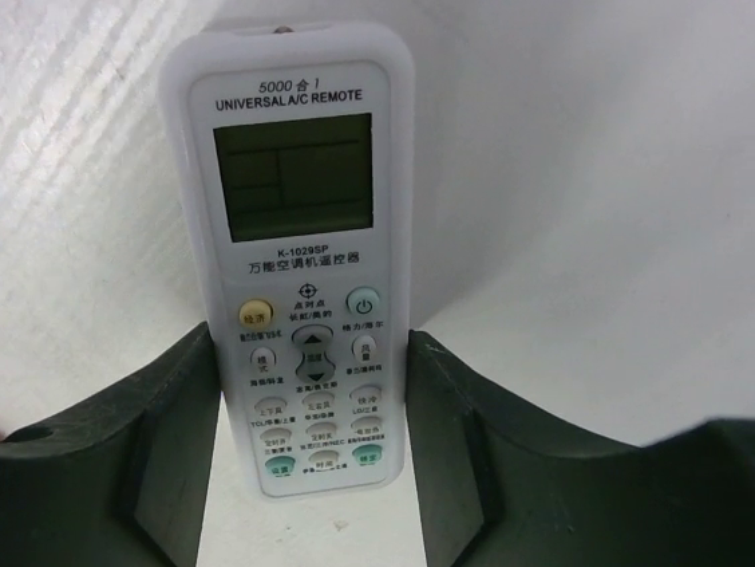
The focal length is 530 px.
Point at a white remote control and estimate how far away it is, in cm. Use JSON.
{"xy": [289, 119], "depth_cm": 10.1}
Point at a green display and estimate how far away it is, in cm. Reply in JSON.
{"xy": [295, 176], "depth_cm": 10.7}
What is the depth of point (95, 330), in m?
0.147
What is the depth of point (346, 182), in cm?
10.8
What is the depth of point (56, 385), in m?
0.156
